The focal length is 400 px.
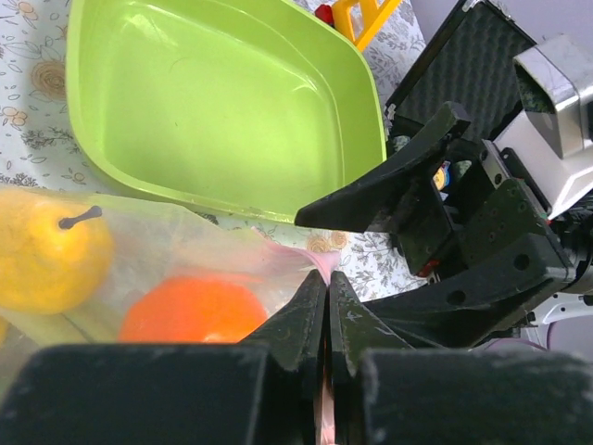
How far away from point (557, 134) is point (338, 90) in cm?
45.1

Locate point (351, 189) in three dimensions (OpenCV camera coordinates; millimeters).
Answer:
(35, -21, 248)

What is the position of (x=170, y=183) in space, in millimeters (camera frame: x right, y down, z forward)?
(-126, -40, 418)

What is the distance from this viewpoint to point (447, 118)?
220 mm

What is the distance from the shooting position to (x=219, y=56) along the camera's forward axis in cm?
49.9

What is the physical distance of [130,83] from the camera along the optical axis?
1.387 feet

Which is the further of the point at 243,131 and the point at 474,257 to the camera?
the point at 243,131

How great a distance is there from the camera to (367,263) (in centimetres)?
56.5

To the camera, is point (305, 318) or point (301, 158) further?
point (301, 158)

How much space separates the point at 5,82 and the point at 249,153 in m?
0.233

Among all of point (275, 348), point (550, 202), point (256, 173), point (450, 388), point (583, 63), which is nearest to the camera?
point (450, 388)

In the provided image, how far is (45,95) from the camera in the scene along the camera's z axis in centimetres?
37.6

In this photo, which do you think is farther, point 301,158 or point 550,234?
point 301,158

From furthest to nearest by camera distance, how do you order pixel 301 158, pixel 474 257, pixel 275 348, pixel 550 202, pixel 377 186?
pixel 301 158, pixel 377 186, pixel 474 257, pixel 550 202, pixel 275 348

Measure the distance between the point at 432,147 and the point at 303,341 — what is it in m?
0.178

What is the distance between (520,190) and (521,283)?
4.9 centimetres

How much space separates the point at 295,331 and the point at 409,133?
0.614 meters

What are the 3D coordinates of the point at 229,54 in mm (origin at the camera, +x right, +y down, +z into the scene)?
(-83, -210, 508)

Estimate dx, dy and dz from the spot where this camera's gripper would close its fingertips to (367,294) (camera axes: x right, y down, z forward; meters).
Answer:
(0.088, 0.080, 0.400)

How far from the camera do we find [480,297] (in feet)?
0.552

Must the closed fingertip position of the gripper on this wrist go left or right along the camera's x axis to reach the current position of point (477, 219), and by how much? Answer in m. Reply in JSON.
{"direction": "right", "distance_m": 0.086}

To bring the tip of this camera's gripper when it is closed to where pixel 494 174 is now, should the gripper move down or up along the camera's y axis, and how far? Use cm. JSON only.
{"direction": "up", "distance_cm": 4.6}

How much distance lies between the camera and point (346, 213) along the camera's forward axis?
25.9cm

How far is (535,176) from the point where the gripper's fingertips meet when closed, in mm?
121

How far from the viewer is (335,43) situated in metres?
0.544

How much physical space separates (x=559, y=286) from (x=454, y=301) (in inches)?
1.73

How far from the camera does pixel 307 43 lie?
1.793 ft
